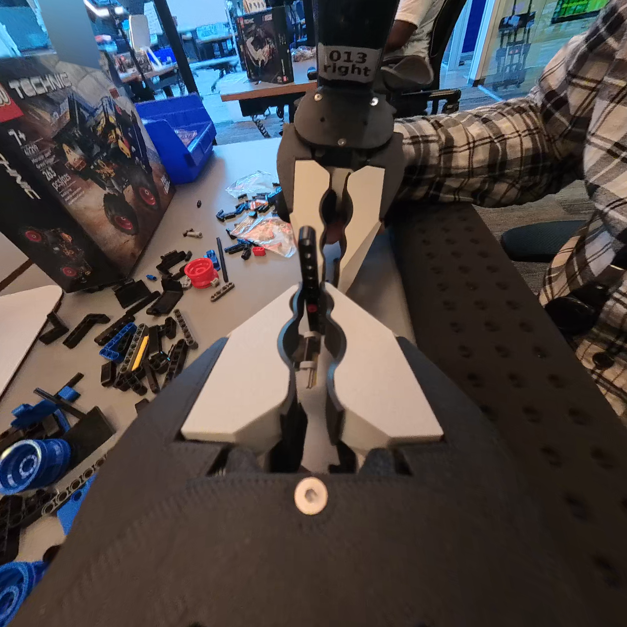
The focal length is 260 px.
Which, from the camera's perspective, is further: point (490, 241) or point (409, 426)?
point (490, 241)

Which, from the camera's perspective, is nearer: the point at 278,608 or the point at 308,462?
the point at 278,608

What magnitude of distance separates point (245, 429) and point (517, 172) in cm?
37.0

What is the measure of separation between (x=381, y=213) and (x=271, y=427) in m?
0.16

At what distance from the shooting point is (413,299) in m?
0.23

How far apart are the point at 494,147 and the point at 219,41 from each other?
20.520ft

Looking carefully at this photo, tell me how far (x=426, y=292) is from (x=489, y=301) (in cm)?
4.7

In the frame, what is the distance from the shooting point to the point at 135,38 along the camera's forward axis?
2.33 m

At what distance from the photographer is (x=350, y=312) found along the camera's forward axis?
108 mm

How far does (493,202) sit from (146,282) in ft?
1.40

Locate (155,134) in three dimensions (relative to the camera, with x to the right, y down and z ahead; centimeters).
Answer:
(-26.1, -29.5, 43.4)

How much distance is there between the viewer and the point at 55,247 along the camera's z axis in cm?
27.0

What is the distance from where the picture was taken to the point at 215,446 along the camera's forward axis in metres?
0.06

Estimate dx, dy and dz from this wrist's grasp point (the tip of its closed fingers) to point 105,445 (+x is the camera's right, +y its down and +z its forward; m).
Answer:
(-0.146, 0.108, 0.033)

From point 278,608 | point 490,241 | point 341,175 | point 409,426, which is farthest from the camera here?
point 490,241

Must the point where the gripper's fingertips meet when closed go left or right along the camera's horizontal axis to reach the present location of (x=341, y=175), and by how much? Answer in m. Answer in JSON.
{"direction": "right", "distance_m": 0.022}

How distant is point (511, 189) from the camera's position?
299 millimetres

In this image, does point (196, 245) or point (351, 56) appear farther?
point (196, 245)

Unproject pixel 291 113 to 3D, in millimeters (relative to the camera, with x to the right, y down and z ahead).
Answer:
(-123, -1131, 1485)

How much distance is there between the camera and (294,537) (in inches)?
1.74

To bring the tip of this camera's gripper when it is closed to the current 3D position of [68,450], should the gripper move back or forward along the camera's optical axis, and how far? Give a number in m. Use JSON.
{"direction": "forward", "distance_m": 0.033}

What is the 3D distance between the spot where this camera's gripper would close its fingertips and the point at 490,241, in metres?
0.21

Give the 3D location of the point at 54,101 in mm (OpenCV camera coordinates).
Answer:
(-252, -206, 256)

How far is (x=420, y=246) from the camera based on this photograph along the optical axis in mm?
265

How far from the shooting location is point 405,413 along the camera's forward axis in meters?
0.07

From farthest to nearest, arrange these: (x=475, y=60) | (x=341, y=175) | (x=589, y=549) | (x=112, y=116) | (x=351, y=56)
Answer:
1. (x=475, y=60)
2. (x=112, y=116)
3. (x=341, y=175)
4. (x=351, y=56)
5. (x=589, y=549)

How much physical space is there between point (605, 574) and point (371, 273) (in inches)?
9.19
